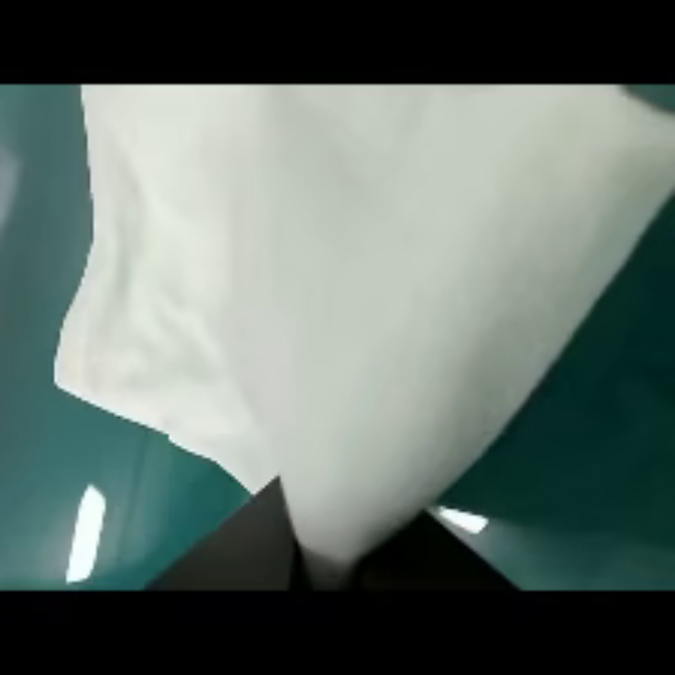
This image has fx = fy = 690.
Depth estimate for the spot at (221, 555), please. Roughly 11.4 cm
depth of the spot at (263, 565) Roughly 11.1 cm
